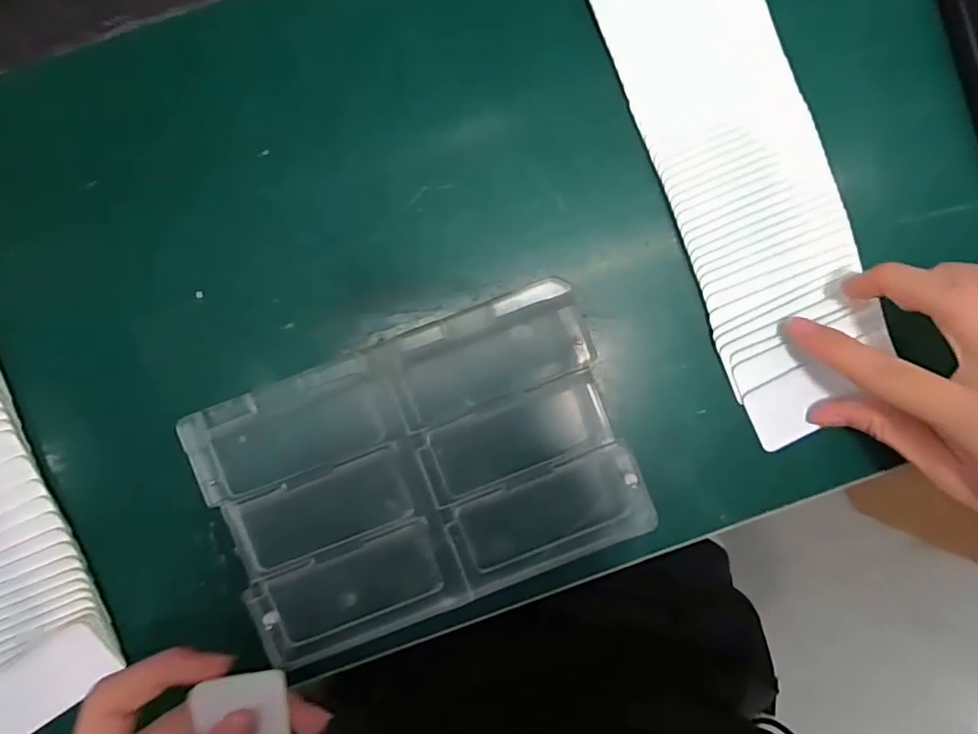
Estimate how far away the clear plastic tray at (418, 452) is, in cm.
28.6
